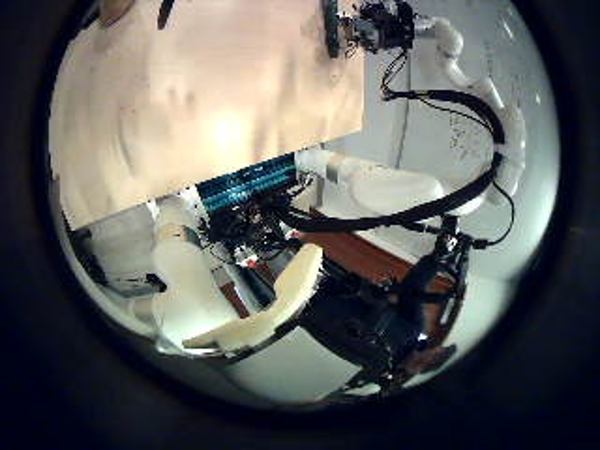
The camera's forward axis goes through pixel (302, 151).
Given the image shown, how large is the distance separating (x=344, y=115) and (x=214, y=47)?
0.51m

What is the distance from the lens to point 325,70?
1.433 ft

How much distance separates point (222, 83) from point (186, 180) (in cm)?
21.6

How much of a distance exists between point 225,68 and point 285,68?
156 millimetres

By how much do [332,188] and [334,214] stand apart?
0.36m

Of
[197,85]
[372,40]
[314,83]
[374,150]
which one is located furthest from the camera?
[374,150]

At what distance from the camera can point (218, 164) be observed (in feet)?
0.94

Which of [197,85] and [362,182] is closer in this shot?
[197,85]

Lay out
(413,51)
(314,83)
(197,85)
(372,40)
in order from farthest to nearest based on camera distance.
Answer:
1. (413,51)
2. (314,83)
3. (372,40)
4. (197,85)

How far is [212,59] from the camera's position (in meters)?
0.22

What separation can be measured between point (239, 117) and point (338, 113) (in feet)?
1.26

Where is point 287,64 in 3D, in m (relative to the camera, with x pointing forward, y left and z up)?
(0.338, 0.038, 0.231)

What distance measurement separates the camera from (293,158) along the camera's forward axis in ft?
1.63

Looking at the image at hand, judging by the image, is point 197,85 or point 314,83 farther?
point 314,83

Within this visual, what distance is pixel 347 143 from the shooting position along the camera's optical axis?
4.393ft

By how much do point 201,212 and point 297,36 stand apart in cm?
54.9

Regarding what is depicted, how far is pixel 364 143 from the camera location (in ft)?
3.99

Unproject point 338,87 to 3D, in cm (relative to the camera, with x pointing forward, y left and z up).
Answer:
(50.5, -13.9, 24.8)

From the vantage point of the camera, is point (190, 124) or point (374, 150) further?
point (374, 150)

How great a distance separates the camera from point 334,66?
46.3 centimetres

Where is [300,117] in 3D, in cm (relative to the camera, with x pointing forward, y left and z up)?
(41.5, 0.4, 10.3)

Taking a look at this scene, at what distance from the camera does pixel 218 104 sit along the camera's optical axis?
0.26 metres

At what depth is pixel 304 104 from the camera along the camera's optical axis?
0.41 m
